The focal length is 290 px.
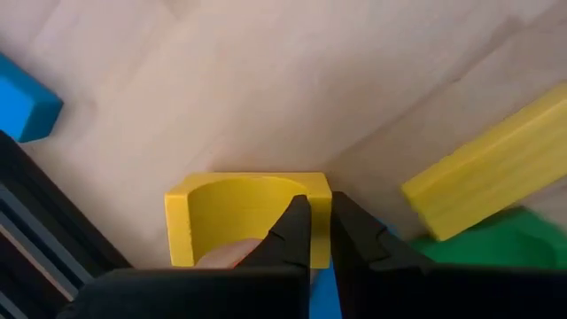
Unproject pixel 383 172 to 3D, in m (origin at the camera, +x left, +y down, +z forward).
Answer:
(-0.042, 0.004, 0.123)

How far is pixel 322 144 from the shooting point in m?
0.12

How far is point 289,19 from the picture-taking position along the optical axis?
114 millimetres

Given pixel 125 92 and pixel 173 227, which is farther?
pixel 125 92

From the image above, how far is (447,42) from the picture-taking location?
0.11 m

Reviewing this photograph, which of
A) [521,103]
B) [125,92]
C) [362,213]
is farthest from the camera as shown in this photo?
[125,92]

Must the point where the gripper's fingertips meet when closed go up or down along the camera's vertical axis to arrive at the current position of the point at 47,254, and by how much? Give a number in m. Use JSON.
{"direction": "down", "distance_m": 0.027}

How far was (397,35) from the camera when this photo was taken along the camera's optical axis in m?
0.11

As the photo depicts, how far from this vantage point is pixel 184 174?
0.14 metres

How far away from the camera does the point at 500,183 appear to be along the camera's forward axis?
4.03 inches

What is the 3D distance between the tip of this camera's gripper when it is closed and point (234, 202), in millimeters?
33

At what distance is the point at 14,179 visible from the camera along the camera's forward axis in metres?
0.14

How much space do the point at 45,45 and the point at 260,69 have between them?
0.10 metres

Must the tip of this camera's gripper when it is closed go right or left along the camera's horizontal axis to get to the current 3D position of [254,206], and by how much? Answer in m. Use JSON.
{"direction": "left", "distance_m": 0.023}

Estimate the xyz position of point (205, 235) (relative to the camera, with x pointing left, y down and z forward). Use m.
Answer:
(0.032, 0.029, 0.115)

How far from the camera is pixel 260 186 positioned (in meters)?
0.12

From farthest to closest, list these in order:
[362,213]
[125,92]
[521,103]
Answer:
[125,92] → [521,103] → [362,213]

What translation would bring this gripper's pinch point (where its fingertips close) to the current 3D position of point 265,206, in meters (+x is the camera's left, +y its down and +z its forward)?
(0.019, 0.000, 0.013)

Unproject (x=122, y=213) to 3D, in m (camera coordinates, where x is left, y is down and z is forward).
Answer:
(0.084, 0.027, 0.147)

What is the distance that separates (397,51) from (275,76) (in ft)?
0.16

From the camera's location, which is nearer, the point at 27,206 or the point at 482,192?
the point at 482,192

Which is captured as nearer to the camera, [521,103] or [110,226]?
[521,103]

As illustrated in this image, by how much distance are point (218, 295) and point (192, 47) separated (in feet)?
0.37

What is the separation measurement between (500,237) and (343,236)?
0.235 feet

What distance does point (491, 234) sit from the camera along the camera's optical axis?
0.11 metres

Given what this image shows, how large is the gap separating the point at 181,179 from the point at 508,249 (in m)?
0.14
